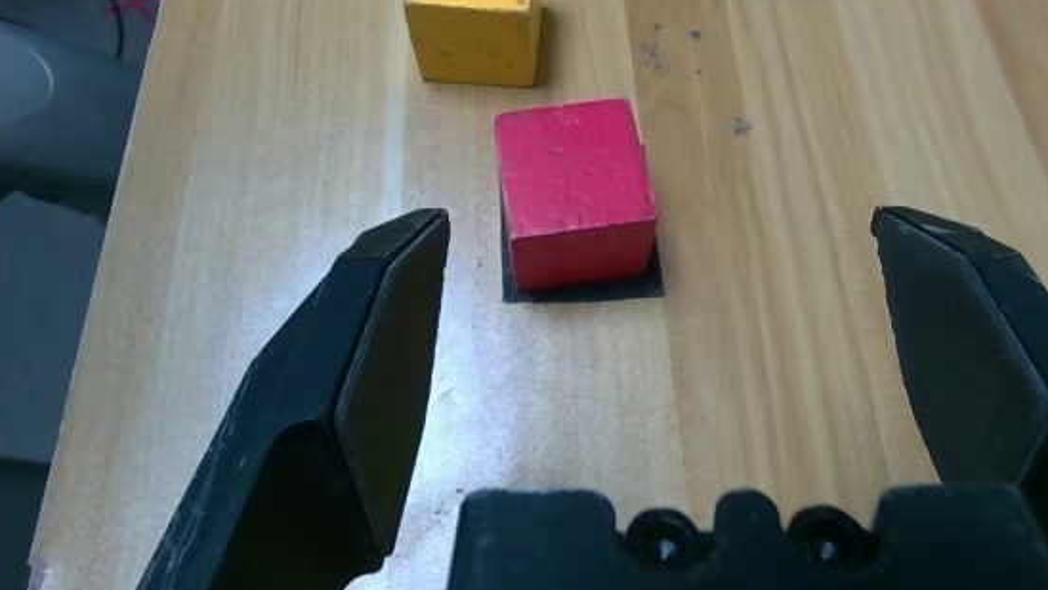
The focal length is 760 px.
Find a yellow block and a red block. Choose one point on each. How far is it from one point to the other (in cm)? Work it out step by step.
Yellow block: at (472, 4), depth ≈ 22.9 cm
Red block: at (575, 172), depth ≈ 20.1 cm
Offset across the image ≈ 6.1 cm
Depth offset = 22.9 - 20.1 = 2.8 cm
Total distance = sqrt(offset across the image^2 + depth offset^2) = sqrt(6.1^2 + 2.8^2) = 6.7 cm
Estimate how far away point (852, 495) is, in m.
0.20
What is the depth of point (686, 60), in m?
0.27
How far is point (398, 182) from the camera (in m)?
0.24
